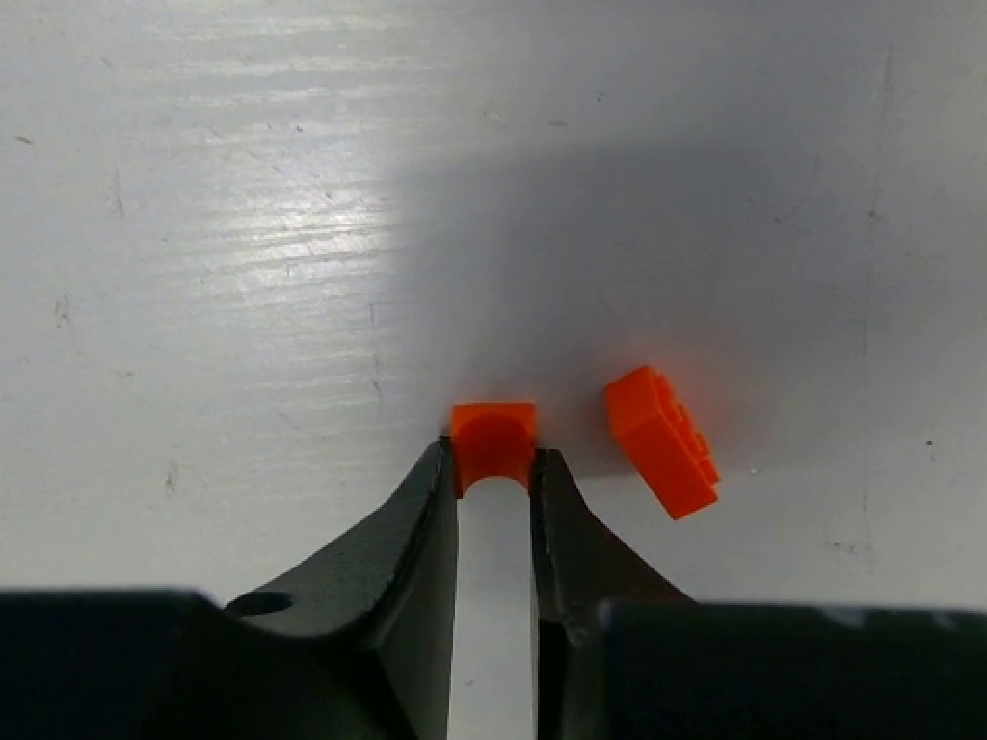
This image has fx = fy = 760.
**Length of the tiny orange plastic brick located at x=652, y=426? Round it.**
1 inch

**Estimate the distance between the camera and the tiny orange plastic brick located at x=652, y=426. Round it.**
5 inches

